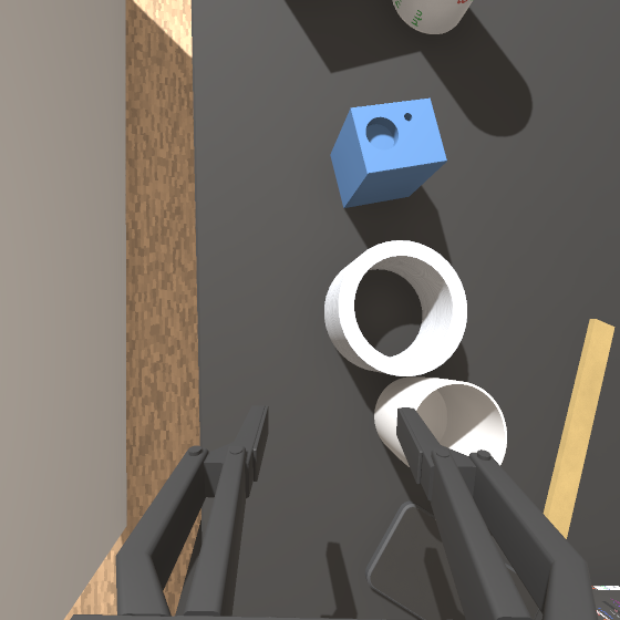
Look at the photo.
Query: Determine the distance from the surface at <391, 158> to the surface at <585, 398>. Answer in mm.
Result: 277mm
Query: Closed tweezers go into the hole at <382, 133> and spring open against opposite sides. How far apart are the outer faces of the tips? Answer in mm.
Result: 24mm
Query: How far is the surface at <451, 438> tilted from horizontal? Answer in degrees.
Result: 86°
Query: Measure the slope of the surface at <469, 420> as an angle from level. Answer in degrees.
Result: 87°
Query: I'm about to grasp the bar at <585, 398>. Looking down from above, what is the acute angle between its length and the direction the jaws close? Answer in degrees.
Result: 71°
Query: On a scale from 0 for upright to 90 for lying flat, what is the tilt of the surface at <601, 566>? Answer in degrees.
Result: 90°
